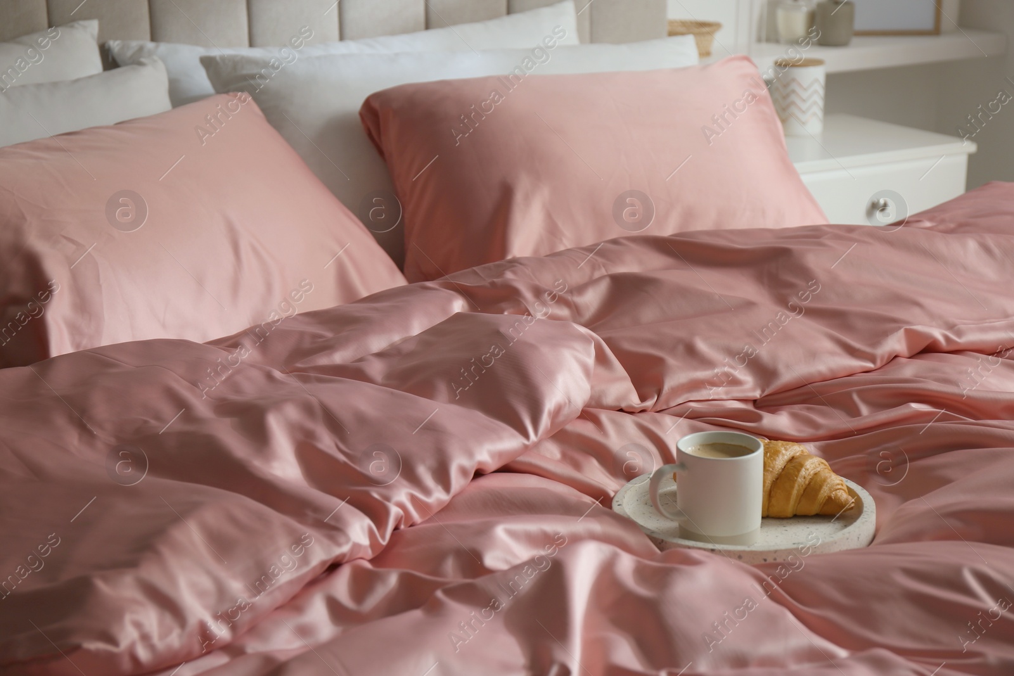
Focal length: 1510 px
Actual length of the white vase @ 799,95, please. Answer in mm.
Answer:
The true length of the white vase @ 799,95, not its pixel size, is 136 mm.
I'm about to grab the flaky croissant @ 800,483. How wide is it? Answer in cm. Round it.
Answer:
In reality, the flaky croissant @ 800,483 is 6 cm wide.
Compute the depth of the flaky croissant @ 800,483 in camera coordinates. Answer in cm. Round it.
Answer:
The estimated depth of the flaky croissant @ 800,483 from the camera is 135 cm.
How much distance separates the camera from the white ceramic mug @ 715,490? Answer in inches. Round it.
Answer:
Measured from the camera, the white ceramic mug @ 715,490 is 52 in away.
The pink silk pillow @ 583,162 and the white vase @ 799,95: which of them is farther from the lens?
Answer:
Of the pink silk pillow @ 583,162 and the white vase @ 799,95, the more distant from the viewpoint is the white vase.
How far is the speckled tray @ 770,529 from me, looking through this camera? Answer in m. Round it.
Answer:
The speckled tray @ 770,529 is at a depth of 1.35 m.
